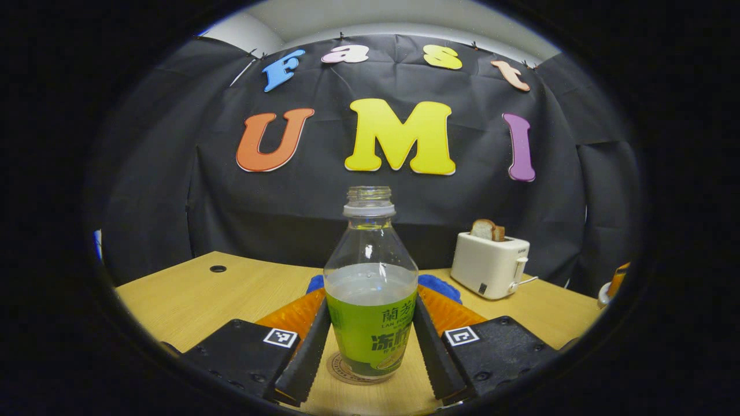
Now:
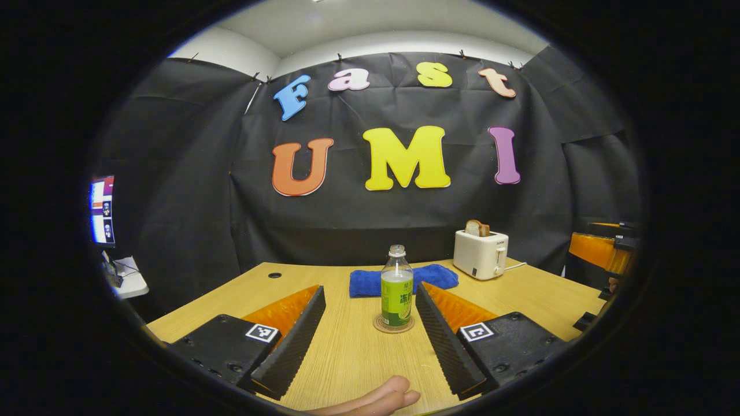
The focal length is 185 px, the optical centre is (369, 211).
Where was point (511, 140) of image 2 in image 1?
[527, 131]
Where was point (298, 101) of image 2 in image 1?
[285, 73]
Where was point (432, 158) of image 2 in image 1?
[434, 137]
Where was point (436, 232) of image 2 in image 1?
[431, 232]
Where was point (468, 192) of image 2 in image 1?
[476, 184]
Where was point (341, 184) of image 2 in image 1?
[314, 160]
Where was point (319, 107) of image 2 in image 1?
[307, 78]
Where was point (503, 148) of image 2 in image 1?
[518, 138]
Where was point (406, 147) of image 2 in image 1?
[402, 121]
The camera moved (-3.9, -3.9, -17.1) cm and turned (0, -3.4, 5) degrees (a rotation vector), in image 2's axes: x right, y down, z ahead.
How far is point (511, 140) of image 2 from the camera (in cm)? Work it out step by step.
Match in image 1: (527, 131)
Lens distortion: too large to triangulate
Estimated depth ≈ 60.0 cm
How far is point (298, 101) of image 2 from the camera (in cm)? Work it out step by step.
Match in image 1: (285, 73)
Lens distortion: too large to triangulate
Estimated depth ≈ 74.6 cm
